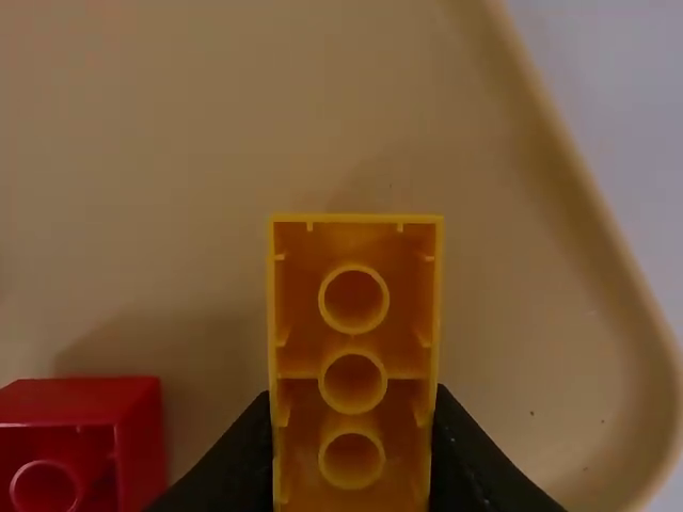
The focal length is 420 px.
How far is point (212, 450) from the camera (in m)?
0.065
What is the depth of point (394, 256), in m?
0.085
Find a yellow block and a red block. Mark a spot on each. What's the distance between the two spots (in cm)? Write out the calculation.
Yellow block: pixel (297, 351), depth ~ 8.6 cm
Red block: pixel (138, 432), depth ~ 8.8 cm
Offset across the image ~ 3.9 cm
Depth offset = 8.8 - 8.6 = 0.2 cm
Straight-line distance = sqrt(offset across the image**2 + depth offset**2) = sqrt(3.9**2 + 0.2**2) = 3.9 cm
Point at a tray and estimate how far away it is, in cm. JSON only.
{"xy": [215, 138], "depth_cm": 9.6}
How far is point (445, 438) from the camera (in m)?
0.072
